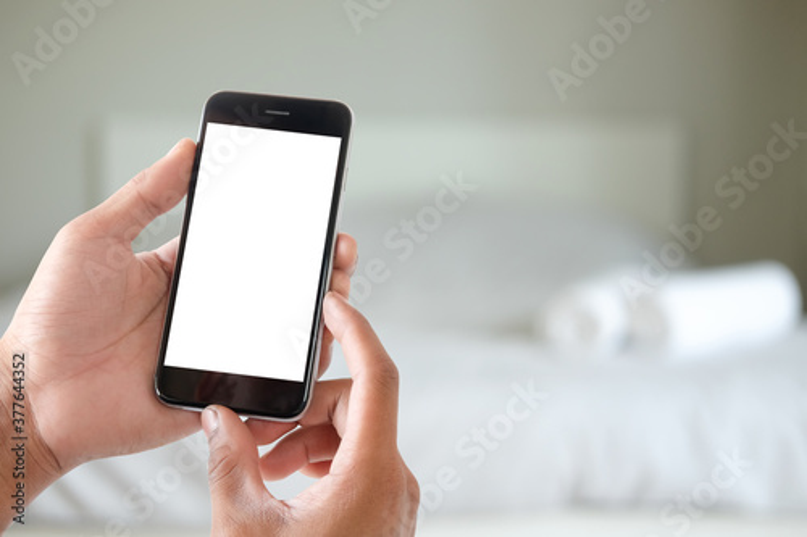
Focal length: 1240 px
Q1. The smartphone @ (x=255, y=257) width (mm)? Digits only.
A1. 66

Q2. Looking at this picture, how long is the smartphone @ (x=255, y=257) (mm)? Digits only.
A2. 136

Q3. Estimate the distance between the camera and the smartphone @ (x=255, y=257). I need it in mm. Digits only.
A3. 538

